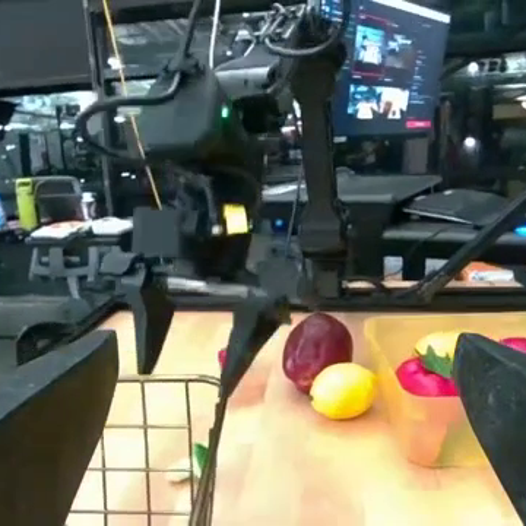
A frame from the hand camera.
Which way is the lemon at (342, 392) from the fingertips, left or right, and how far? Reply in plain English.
Roughly 3.1 inches right for the lemon at (342, 392).
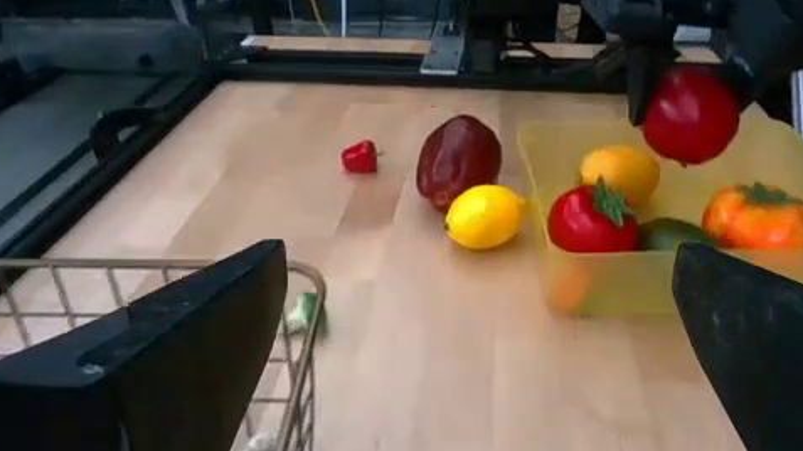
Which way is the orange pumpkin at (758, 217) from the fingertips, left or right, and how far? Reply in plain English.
Roughly 8.9 inches right for the orange pumpkin at (758, 217).
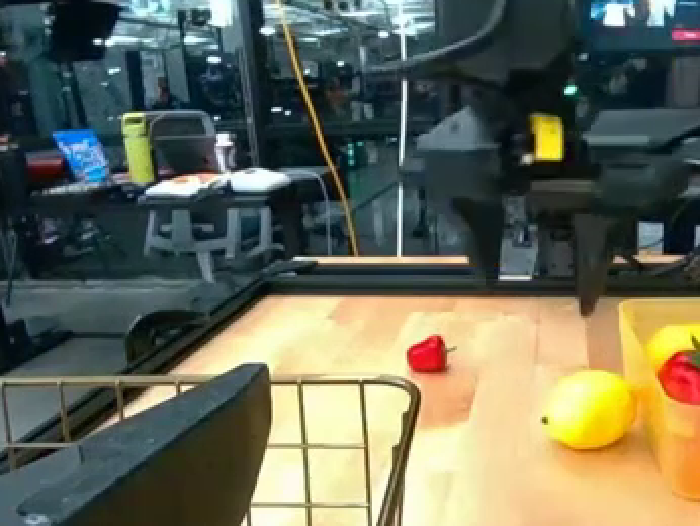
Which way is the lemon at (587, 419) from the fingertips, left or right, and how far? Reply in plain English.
Roughly 3.2 inches right for the lemon at (587, 419).
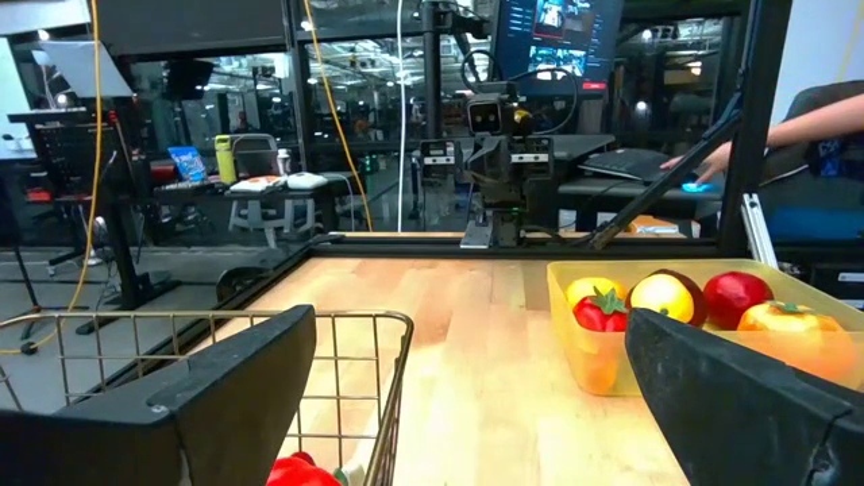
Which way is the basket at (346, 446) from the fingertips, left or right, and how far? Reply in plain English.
Roughly 3.2 inches left for the basket at (346, 446).
